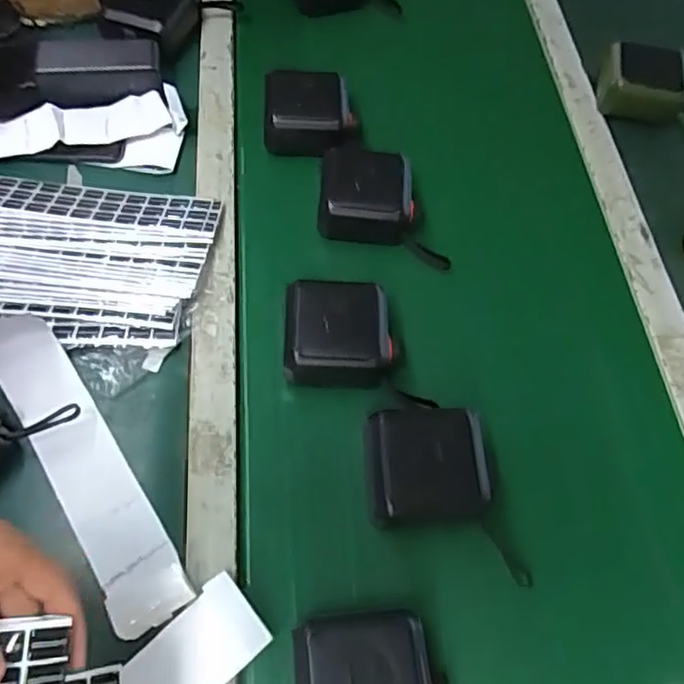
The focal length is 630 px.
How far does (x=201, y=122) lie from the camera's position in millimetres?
696

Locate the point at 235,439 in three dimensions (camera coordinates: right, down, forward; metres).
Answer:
(-0.091, 0.082, 0.548)

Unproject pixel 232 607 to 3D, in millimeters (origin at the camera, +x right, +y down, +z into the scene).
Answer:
(-79, 190, 471)

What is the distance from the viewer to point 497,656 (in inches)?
22.74

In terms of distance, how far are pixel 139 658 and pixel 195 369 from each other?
226 millimetres

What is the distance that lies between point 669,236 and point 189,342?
1.677ft

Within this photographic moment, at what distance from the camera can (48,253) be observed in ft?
1.925

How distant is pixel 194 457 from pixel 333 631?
0.176m

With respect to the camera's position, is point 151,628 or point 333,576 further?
point 333,576

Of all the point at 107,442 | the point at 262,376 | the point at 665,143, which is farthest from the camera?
the point at 665,143

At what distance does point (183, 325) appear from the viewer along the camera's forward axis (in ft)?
1.897

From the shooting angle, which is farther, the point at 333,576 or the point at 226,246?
the point at 226,246

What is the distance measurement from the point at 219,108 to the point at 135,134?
0.101 metres

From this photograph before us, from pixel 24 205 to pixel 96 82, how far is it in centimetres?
16.4

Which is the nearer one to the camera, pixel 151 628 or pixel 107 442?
pixel 151 628

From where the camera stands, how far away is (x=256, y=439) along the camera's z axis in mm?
603

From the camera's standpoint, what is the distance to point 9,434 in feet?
1.642

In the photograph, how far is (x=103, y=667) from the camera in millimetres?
465

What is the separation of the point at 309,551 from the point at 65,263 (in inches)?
13.62

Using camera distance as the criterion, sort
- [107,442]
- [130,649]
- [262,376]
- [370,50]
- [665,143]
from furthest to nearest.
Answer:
[370,50], [665,143], [262,376], [107,442], [130,649]

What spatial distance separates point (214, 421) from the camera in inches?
21.80

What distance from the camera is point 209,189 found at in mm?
655

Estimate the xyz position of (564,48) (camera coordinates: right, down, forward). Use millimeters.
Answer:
(283, -376, 788)
